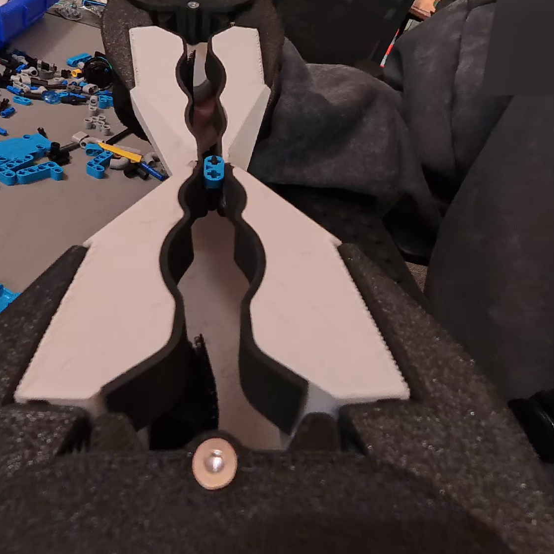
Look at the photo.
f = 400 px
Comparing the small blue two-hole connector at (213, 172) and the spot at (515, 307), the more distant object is the spot at (515, 307).
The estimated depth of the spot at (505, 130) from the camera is 305 mm.
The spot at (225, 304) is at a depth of 268 mm.
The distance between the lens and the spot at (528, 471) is 66 mm.
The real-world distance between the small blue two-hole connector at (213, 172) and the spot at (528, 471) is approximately 108 mm.
